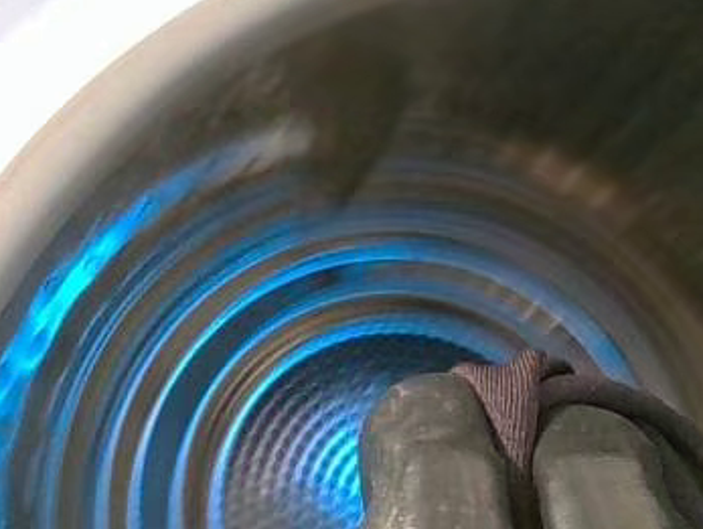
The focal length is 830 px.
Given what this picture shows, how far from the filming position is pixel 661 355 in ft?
1.970

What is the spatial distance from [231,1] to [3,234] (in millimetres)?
78

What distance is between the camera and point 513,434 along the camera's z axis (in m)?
0.077

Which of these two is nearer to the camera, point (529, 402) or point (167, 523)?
point (529, 402)

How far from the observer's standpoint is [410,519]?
0.062 m

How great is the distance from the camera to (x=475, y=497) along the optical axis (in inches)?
2.49

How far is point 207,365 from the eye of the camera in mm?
637

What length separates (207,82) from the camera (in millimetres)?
215

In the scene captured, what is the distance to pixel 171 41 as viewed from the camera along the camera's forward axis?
0.205 m

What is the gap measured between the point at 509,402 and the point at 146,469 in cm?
55.3

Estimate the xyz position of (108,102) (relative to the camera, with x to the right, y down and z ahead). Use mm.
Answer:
(-58, -38, 202)

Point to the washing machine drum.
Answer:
(288, 515)

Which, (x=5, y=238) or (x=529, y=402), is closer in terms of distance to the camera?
(x=529, y=402)

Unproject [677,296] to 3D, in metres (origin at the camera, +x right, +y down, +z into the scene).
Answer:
(0.247, 0.024, 0.587)

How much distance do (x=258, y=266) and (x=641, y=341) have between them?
0.304m

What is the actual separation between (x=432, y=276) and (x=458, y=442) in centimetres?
59.4

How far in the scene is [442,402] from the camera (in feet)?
0.260

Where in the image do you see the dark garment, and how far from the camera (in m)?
[525, 394], 0.082 m
